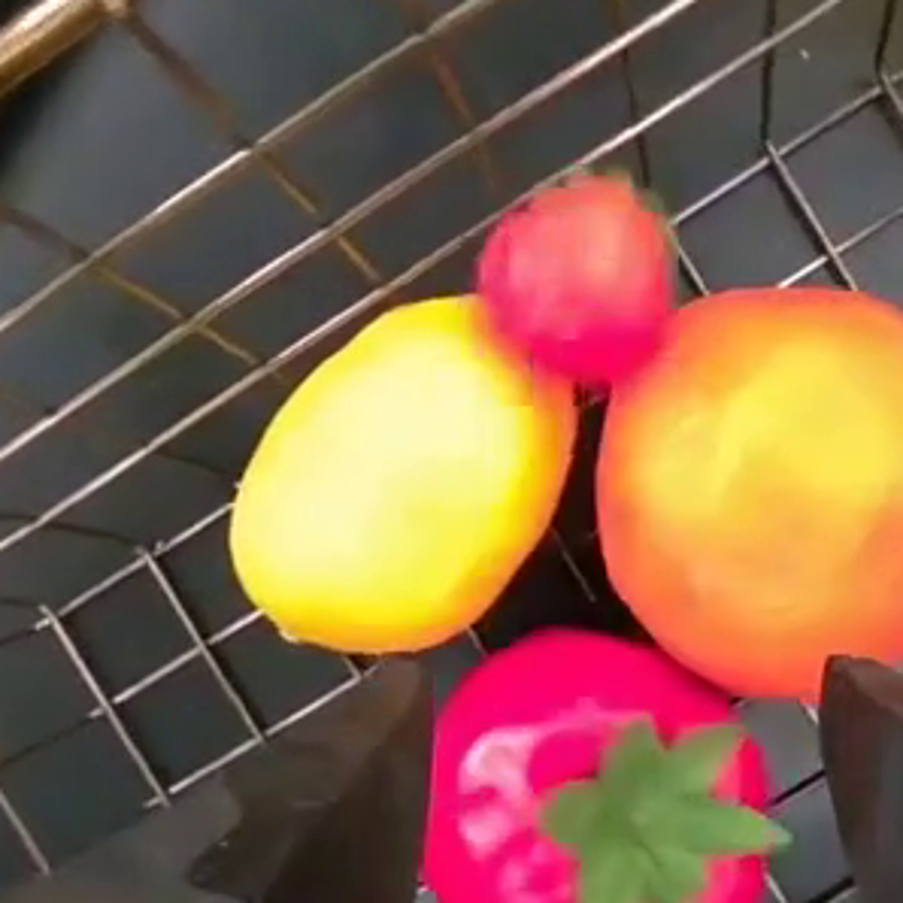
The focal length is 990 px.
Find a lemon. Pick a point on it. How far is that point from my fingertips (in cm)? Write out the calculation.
Where the fingertips would meet: at (633, 696), depth: about 11.0 cm
Lemon: at (398, 474), depth: about 17.4 cm
Ahead = object depth - fingertip depth = 17.4 - 11.0 = 6.4 cm
Right of the fingertips: about -3.6 cm
Down from the fingertips: about -2.8 cm
Distance = sqrt(ahead^2 + right^2 + down^2) = sqrt(6.4^2 + (-3.6)^2 + (-2.8)^2) = 7.9 cm
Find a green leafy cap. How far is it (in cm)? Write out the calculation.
Location: (595, 828)
Edge pixels: (618, 730), (696, 901)
Span in the image = sqrt((696 - 618)^2 + (901 - 730)^2) = 188 px
Actual span: about 3.2 cm
Distance from the camera = focal length * actual span / span in the image = 990 * 3.2 / 188 = 16.9 cm
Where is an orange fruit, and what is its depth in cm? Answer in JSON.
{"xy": [792, 486], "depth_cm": 15.6}
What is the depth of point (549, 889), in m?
0.166
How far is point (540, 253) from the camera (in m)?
0.173
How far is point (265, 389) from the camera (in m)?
0.232
